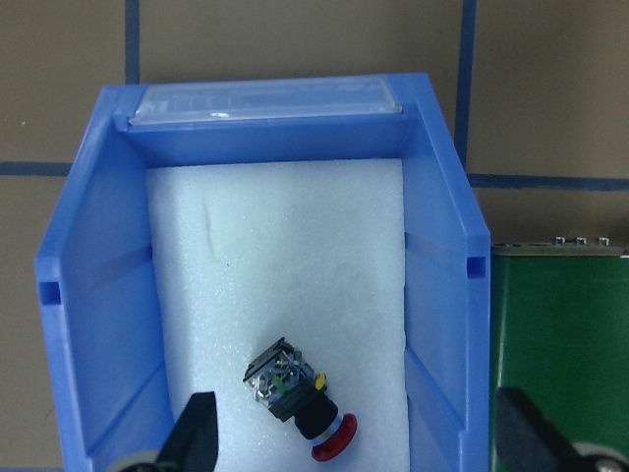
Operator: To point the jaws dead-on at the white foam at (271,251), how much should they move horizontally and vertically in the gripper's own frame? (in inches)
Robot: Aligning the claw with the white foam at (271,251) in gripper coordinates takes 1.8 inches to the left and 1.2 inches up.
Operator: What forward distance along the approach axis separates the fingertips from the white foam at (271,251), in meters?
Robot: The white foam at (271,251): 0.154 meters.
